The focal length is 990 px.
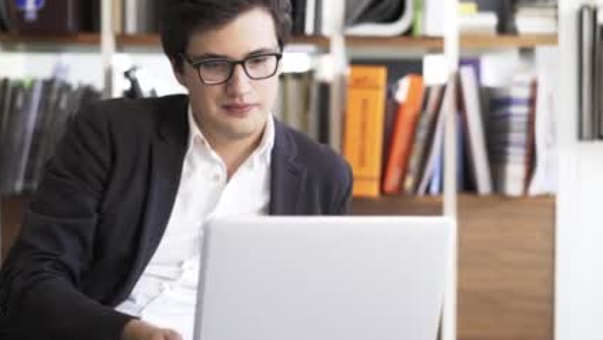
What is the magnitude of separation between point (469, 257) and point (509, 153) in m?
0.31

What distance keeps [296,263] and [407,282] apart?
0.13 m

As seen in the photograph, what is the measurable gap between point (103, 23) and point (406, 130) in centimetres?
85

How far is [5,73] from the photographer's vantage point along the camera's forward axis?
272 centimetres

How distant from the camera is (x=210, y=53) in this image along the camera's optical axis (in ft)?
4.46

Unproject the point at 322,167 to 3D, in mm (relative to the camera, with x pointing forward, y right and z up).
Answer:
(1430, 30, 3)

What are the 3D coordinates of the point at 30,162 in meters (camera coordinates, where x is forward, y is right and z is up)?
(2.58, -0.71, 0.02)

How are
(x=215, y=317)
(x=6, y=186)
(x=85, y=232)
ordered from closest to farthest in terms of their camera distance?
1. (x=215, y=317)
2. (x=85, y=232)
3. (x=6, y=186)

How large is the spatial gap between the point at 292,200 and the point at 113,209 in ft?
0.82

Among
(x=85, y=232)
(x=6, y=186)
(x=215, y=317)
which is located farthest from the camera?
(x=6, y=186)

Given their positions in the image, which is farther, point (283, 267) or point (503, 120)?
point (503, 120)

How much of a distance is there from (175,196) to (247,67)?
0.21 metres

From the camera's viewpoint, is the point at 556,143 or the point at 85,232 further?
the point at 556,143

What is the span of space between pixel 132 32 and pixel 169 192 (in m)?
1.35

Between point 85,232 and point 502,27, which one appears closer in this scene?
point 85,232

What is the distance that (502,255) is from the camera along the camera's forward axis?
2693mm

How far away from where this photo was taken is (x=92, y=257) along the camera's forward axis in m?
1.36

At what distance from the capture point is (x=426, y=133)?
2.65 m

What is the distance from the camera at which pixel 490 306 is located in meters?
2.70

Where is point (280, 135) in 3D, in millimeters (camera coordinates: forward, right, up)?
(1439, -30, 51)

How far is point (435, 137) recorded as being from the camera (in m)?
2.65

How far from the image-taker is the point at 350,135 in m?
2.62

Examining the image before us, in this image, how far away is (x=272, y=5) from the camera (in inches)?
55.4
